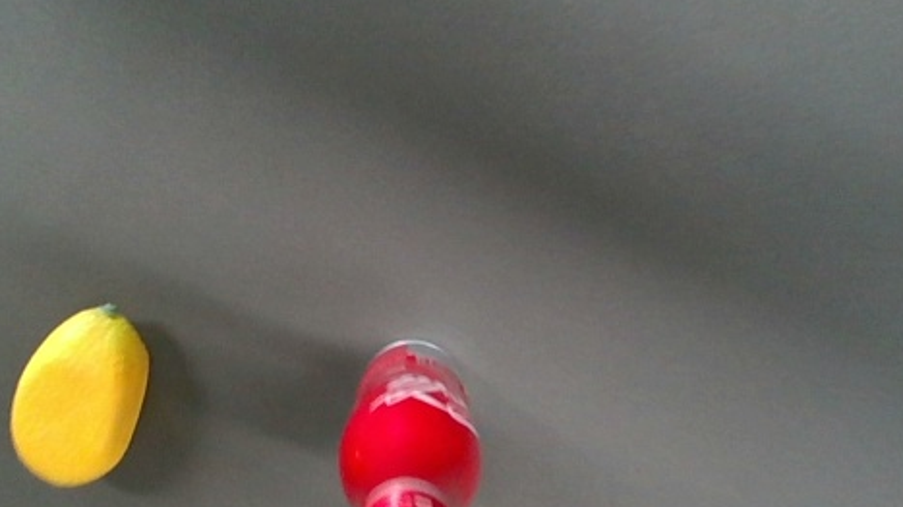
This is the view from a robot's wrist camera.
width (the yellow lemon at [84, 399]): 5.1 centimetres
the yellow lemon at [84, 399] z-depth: 31.8 centimetres
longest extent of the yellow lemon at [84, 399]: 8.3 centimetres
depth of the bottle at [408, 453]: 23.4 centimetres
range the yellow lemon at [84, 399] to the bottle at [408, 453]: 16.4 centimetres
